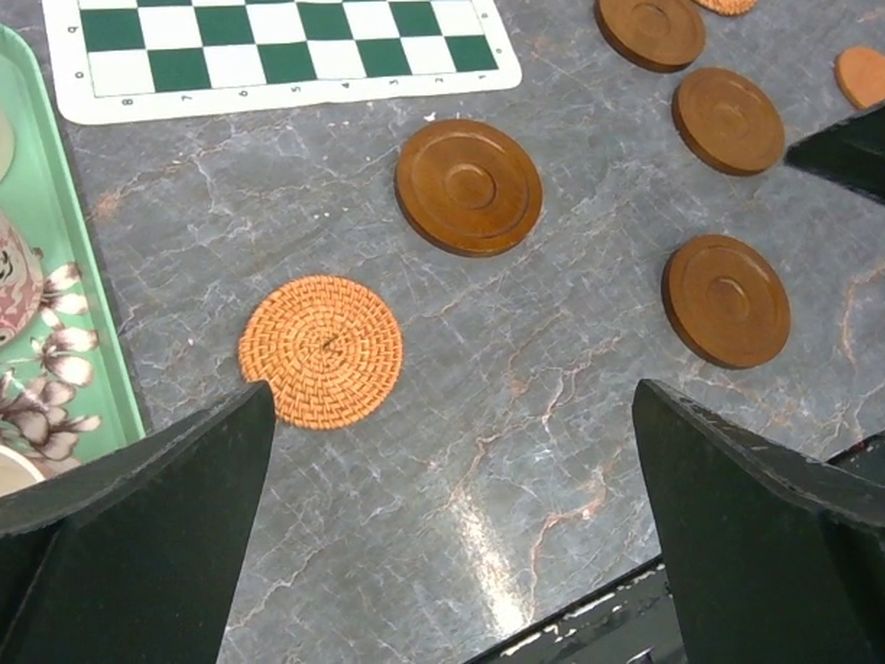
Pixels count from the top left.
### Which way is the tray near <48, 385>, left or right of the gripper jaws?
left

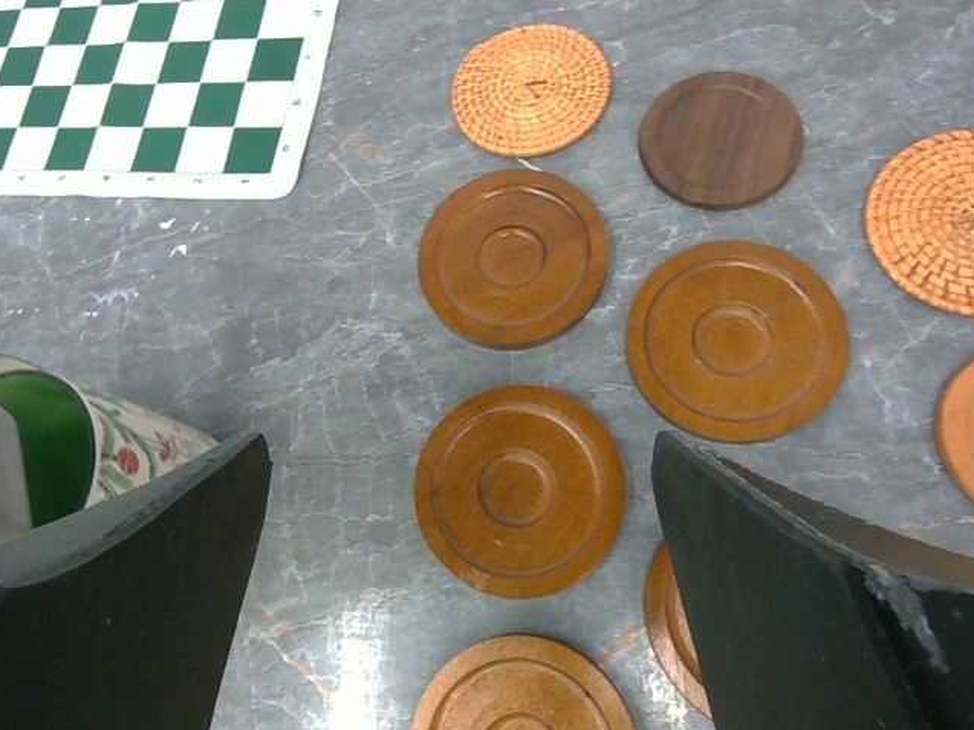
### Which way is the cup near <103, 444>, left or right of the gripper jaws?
left

